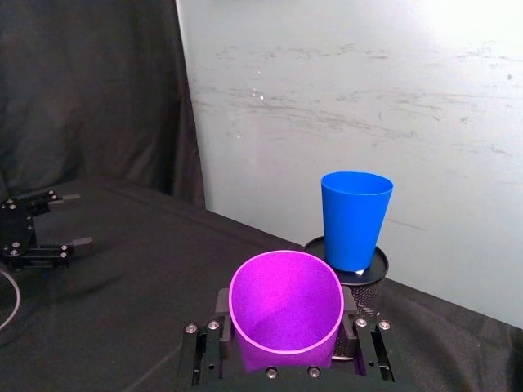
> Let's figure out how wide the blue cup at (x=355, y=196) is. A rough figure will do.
Approximately 5 centimetres
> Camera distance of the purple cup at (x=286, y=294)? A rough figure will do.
Approximately 17 centimetres
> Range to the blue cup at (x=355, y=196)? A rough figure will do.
Approximately 26 centimetres
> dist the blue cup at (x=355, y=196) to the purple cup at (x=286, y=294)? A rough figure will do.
Approximately 12 centimetres
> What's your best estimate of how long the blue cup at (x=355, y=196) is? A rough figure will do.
Approximately 10 centimetres
